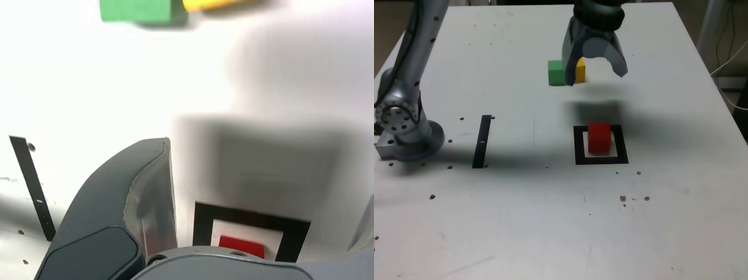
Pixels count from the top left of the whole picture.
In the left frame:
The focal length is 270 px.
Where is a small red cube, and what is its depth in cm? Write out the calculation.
Location: (242, 245)
Opposite edges: (220, 239), (263, 251)
Size in pixels = √((263 - 220)² + (251 - 239)²) = 45 px
Actual size ≈ 4.1 cm
Depth = focal length × actual size / size in pixels = 270 × 4.1 / 45 = 24.6 cm
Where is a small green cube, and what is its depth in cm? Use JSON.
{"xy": [137, 10], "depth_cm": 13.8}
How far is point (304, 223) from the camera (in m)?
0.222
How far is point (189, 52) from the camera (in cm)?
17.9
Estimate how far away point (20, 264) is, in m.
0.398
